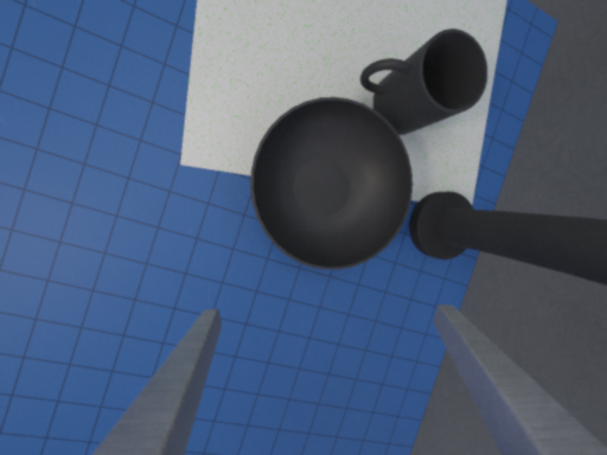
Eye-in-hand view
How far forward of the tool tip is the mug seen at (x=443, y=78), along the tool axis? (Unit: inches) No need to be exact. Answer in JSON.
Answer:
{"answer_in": 11}
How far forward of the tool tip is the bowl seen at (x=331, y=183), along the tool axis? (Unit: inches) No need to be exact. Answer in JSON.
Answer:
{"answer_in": 10}
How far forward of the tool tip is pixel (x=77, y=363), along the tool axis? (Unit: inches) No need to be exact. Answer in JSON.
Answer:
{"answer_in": 5}
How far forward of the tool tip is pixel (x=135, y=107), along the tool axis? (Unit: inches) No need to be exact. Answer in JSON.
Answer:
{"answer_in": 9}
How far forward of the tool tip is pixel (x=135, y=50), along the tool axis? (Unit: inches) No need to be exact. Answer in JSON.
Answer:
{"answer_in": 10}
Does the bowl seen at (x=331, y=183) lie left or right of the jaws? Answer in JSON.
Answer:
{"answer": "right"}
